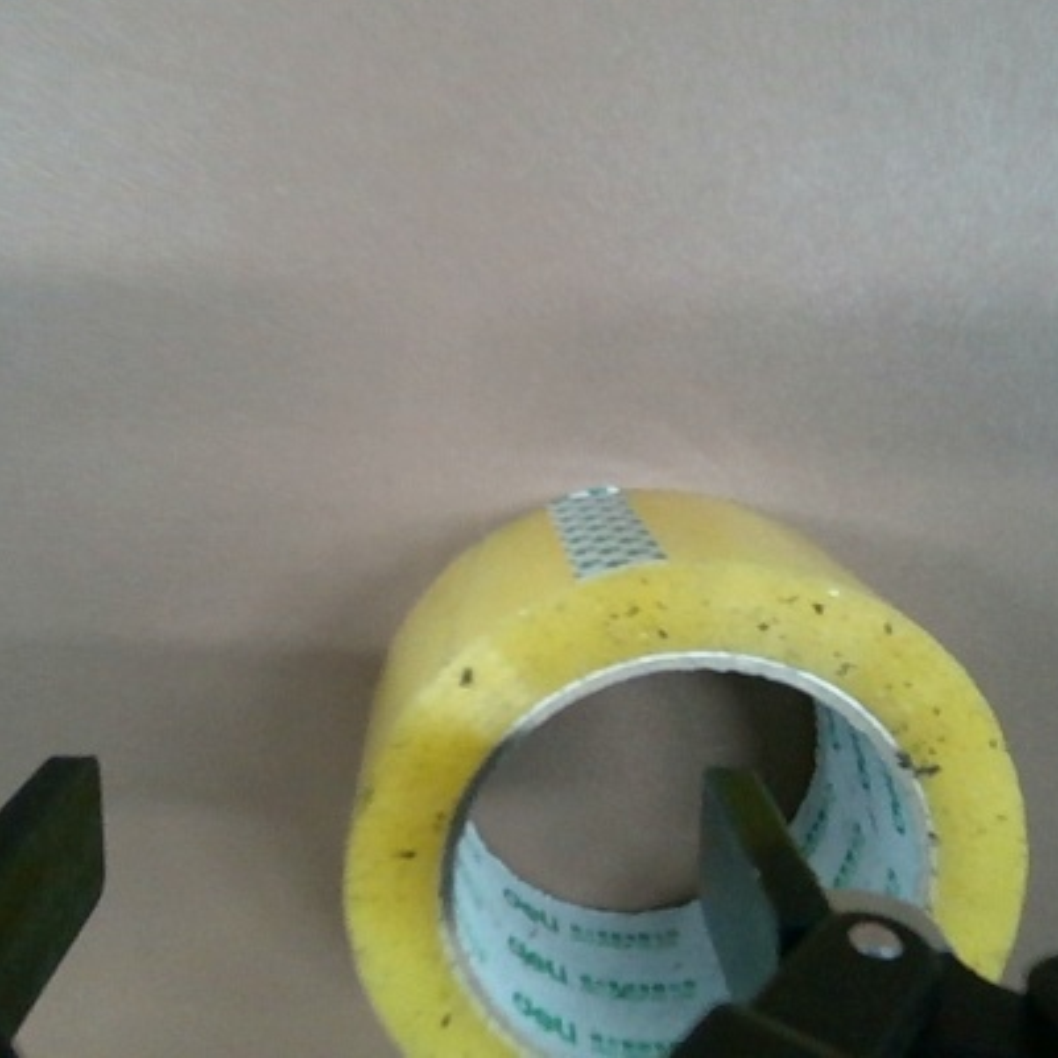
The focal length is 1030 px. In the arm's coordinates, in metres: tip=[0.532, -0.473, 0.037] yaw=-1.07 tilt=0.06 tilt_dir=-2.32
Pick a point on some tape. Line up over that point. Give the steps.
Tape: at (613, 584)
Where the gripper would land: (403, 822)
Offset right in the image ≈ 0.032 m
Offset up in the image ≈ 0.042 m
Image right, in the arm's axes = (cos(yaw), sin(yaw)) = (cos(-1.07), sin(-1.07)) = (0.480, -0.877)
Image up, in the arm's axes = (-sin(yaw), cos(yaw)) = (0.877, 0.480)
Move = offset right · image right + offset up · image up = 0.032 · (0.480, -0.877) + 0.042 · (0.877, 0.480) = (0.052, -0.008) m
New position = tip + move = (0.532, -0.473) + (0.052, -0.008) = (0.584, -0.481) m
Length of the move = √(0.052² + (-0.008)²) = 0.053 m
Already lined up (within 0.02 m)? 0.053 ≥ 0.02, so no
